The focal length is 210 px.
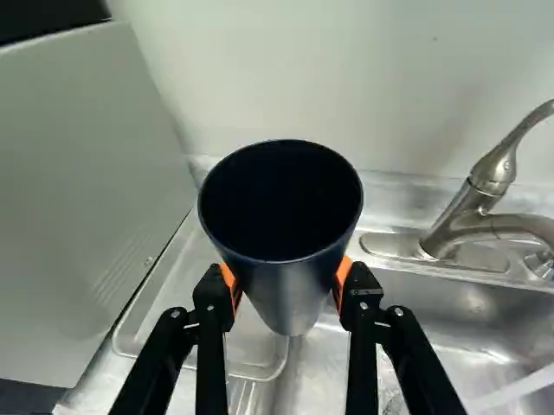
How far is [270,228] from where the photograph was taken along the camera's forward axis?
0.544 ft

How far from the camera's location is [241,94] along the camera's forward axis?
35.1 centimetres

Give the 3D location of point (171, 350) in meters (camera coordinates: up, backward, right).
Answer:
(-0.071, -0.108, -0.059)

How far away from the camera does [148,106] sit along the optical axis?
29.2 centimetres

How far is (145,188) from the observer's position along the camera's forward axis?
30.8cm

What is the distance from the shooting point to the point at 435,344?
1.464ft

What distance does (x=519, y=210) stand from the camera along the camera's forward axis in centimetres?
37.7

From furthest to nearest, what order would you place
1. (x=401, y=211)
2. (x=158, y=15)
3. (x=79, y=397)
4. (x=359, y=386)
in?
(x=401, y=211) → (x=158, y=15) → (x=79, y=397) → (x=359, y=386)

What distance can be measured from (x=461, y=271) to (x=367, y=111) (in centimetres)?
31.9

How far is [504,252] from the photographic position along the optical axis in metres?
0.382

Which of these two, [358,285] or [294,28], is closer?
[358,285]

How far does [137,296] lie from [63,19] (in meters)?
0.336

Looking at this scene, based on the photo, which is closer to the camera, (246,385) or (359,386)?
(359,386)

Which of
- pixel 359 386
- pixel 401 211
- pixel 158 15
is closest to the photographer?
pixel 359 386

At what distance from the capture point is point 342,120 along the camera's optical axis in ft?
1.153

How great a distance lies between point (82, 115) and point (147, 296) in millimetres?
255

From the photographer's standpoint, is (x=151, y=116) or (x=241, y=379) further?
(x=151, y=116)

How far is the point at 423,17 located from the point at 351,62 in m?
0.093

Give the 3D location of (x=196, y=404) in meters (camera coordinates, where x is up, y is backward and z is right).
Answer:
(-0.073, -0.079, -0.034)

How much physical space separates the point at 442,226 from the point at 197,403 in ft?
1.263

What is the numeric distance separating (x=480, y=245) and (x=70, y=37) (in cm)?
65.1

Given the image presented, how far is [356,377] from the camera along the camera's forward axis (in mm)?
88

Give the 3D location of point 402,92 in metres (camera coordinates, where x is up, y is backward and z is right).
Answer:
(0.183, -0.306, 0.176)
